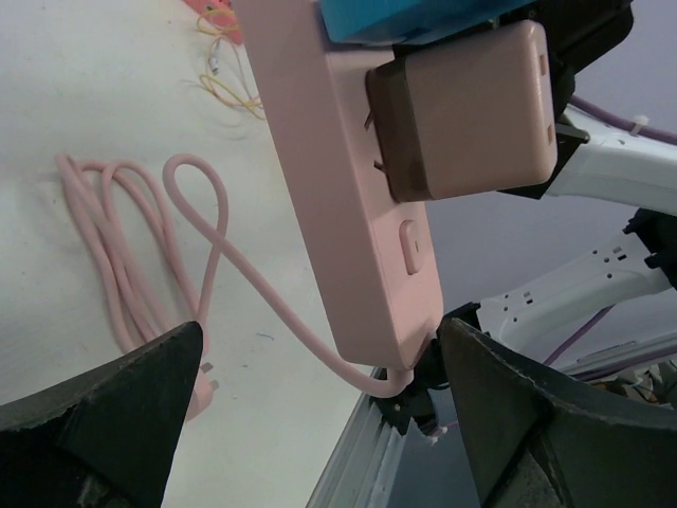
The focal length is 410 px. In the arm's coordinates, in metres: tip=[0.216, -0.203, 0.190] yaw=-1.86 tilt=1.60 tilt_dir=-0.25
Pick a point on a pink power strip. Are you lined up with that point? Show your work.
Pink power strip: at (339, 201)
Where the gripper would land if lowered straight down: (322, 325)
Gap right in the picture: about -0.035 m (as if seen from straight overhead; perspective puts the point's pixel right of the landing spot)
Gap up in the picture: about 0.008 m
Picture right, in the arm's axes = (cos(yaw), sin(yaw)) = (cos(-1.86), sin(-1.86)) = (-0.285, -0.958)
Picture up, in the arm's axes = (-sin(yaw), cos(yaw)) = (0.958, -0.285)
Move = gap right * picture right + gap up * picture up = -0.035 * (-0.285, -0.958) + 0.008 * (0.958, -0.285) = (0.018, 0.031) m
Target = tip + move = (0.216, -0.203) + (0.018, 0.031) = (0.234, -0.172) m
Distance to move = sqrt(0.018^2 + 0.031^2) = 0.036 m
Lined up (within 0.02 m)? 0.036 >= 0.02, so no
